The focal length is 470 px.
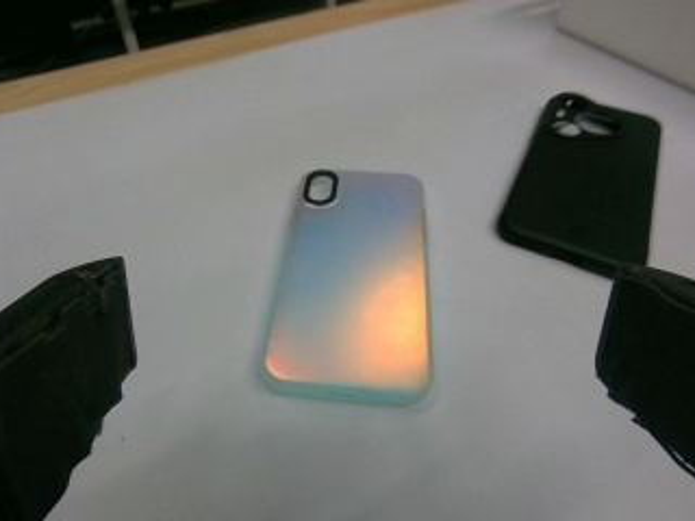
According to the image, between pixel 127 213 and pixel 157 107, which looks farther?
pixel 157 107

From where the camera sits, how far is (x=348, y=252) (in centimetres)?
25.4

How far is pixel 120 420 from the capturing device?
0.617ft

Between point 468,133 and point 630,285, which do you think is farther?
point 468,133

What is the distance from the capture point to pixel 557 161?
0.300 m

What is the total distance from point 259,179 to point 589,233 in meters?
0.192

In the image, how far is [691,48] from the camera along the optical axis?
36.7 cm

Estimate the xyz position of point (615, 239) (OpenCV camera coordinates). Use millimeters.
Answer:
(143, -11, 260)

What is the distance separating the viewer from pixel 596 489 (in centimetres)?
18.3

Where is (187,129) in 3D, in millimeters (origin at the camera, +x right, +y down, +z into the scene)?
(-113, -93, 325)

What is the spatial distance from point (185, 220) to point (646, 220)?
0.259 m

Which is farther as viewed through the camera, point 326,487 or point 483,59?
point 483,59

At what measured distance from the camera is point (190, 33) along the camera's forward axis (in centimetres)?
178.7

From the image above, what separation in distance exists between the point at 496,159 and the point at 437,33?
0.624 ft

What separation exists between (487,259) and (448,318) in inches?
1.85

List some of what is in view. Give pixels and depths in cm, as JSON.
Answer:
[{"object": "shimmering phone case", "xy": [355, 294], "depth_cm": 23.7}]

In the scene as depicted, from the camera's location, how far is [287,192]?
0.286m

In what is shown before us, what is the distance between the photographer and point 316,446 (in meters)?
0.187
